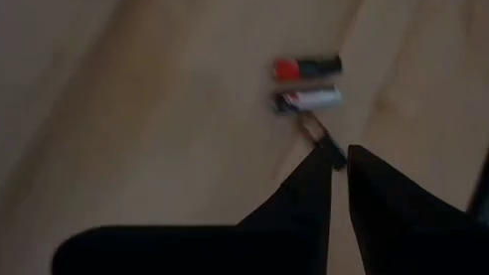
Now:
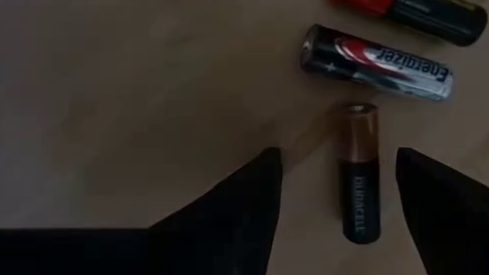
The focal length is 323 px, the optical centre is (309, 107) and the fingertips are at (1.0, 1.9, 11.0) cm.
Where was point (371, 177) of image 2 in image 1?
[327, 143]
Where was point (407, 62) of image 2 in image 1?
[315, 91]
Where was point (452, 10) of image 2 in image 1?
[325, 64]
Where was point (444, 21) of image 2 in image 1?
[323, 70]
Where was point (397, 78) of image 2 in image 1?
[315, 100]
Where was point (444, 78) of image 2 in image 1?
[335, 90]
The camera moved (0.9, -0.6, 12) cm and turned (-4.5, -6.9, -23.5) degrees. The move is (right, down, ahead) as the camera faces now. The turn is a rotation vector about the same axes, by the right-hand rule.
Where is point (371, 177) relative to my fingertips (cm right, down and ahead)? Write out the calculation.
Same point in image 1: (327, 143)
Lens distortion: small
Corrected for the turn = (327, 143) rotated by (4.5, 6.9, 23.5) degrees = (354, 131)
Parallax in y = 131 − 177 = -46 px
Pixels from centre = 131 − 107 = 24 px
Depth = (focal length × move down − pixels from centre × move ahead) ÷ parallax = (323 × (-0.6) − 24 × 12) ÷ (-46) = (-193.8 − 288) ÷ (-46) = -481.8 ÷ (-46) = 10.5 cm
Right of the camera = (x − centre x) × depth ÷ focal length = (371 − 309) × 10.5 ÷ 323 = 2.0 cm
Down from the camera = (y − centre y) × depth ÷ focal length = (177 − 107) × 10.5 ÷ 323 = 2.3 cm
From the fingertips = (right, down, depth) − fingertips = (2.0, 2.3, 10.5) − (1.0, 1.9, 11.0) = (1.0, 0.4, -0.5) cm
Would closing now pinch that exact spot? yes
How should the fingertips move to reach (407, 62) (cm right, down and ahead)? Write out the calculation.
Same point in image 1: (315, 91)
Lens distortion: small
Corrected for the turn = (315, 91) rotated by (4.5, 6.9, 23.5) degrees = (364, 78)
Parallax in x = 364 − 407 = -43 px
Pixels from centre = 364 − 309 = 55 px
Depth = (focal length × move right − pixels from centre × move ahead) ÷ parallax = (323 × 0.9 − 55 × 12) ÷ (-43) = (290.7 − 660) ÷ (-43) = -369.3 ÷ (-43) = 8.6 cm
Right of the camera = (x − centre x) × depth ÷ focal length = (407 − 309) × 8.6 ÷ 323 = 2.6 cm
Down from the camera = (y − centre y) × depth ÷ focal length = (62 − 107) × 8.6 ÷ 323 = -1.2 cm
From the fingertips = (right, down, depth) − fingertips = (2.6, -1.2, 8.6) − (1.0, 1.9, 11.0) = (1.6, -3.1, -2.4) cm
Would closing now pinch that exact spot? no
